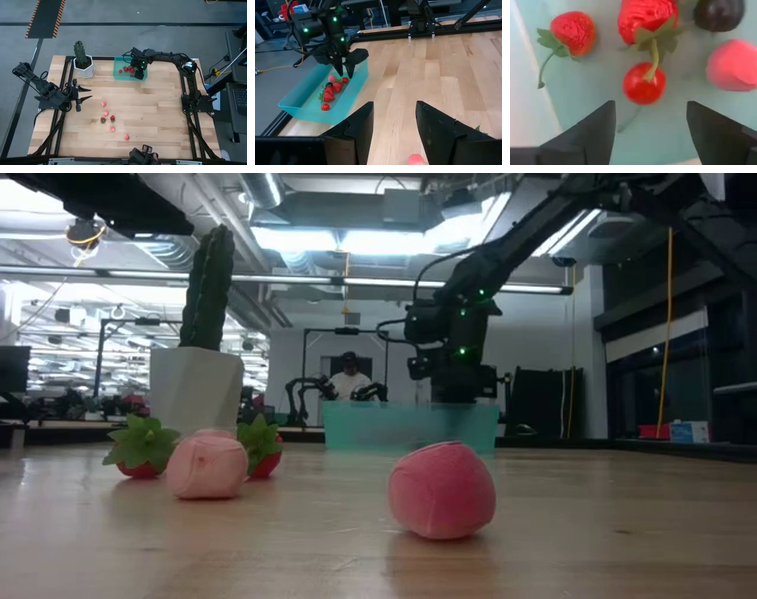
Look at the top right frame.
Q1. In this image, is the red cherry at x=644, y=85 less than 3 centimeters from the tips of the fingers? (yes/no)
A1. Yes.

